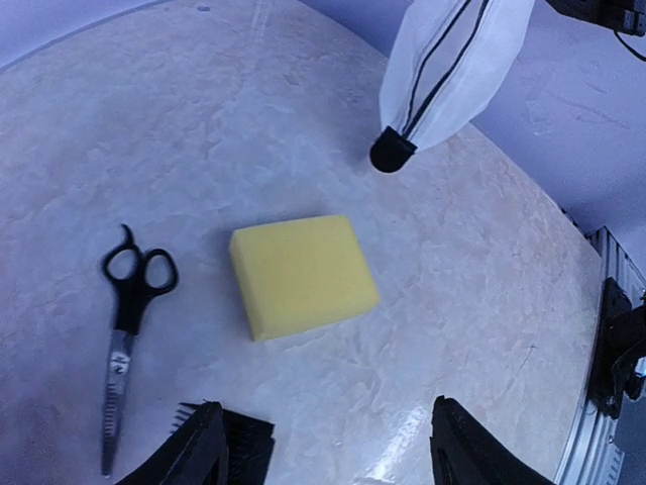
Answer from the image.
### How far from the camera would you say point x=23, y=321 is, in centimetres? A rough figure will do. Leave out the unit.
17

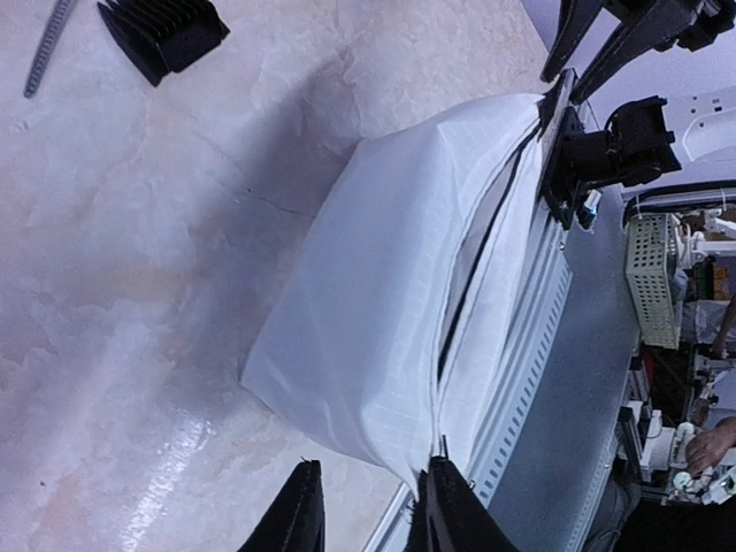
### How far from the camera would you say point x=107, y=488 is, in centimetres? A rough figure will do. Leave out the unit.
14

